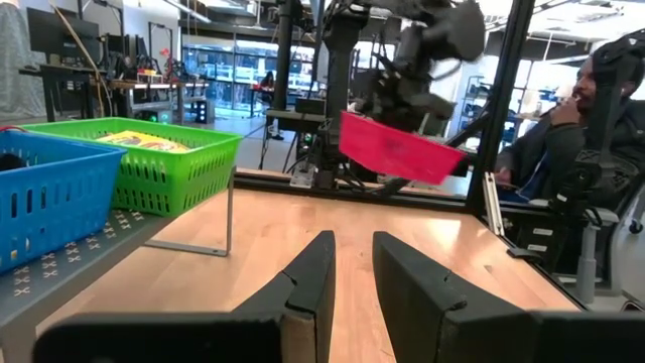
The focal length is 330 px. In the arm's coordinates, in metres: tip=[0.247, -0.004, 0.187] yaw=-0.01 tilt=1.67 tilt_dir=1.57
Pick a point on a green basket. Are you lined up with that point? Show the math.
Green basket: at (166, 180)
Going straight down, the gripper lands: below the picture
Error right in the picture ≈ -0.129 m
Error up in the picture ≈ 0.141 m
Picture right, in the arm's axes = (cos(yaw), sin(yaw)) = (cos(-0.01), sin(-0.01)) = (1.000, -0.010)
Picture up, in the arm's axes = (-sin(yaw), cos(yaw)) = (0.010, 1.000)
Move = error right × picture right + error up × picture up = -0.129 × (1.000, -0.010) + 0.141 × (0.010, 1.000) = (-0.128, 0.142) m
Target = tip + move = (0.247, -0.004) + (-0.128, 0.142) = (0.119, 0.138) m
Distance to move = √((-0.128)² + 0.142²) = 0.191 m
Lined up (within 0.02 m)? 0.191 ≥ 0.02, so no
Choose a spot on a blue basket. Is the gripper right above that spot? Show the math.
Blue basket: at (56, 191)
Going straight down, the gripper lands: below the picture
Error right in the picture ≈ -0.160 m
Error up in the picture ≈ 0.073 m
Picture right, in the arm's axes = (cos(yaw), sin(yaw)) = (cos(-0.01), sin(-0.01)) = (1.000, -0.010)
Picture up, in the arm's axes = (-sin(yaw), cos(yaw)) = (0.010, 1.000)
Move = error right × picture right + error up × picture up = -0.160 × (1.000, -0.010) + 0.073 × (0.010, 1.000) = (-0.159, 0.075) m
Target = tip + move = (0.247, -0.004) + (-0.159, 0.075) = (0.088, 0.071) m
Distance to move = √((-0.159)² + 0.075²) = 0.176 m
Lined up (within 0.02 m)? 0.176 ≥ 0.02, so no
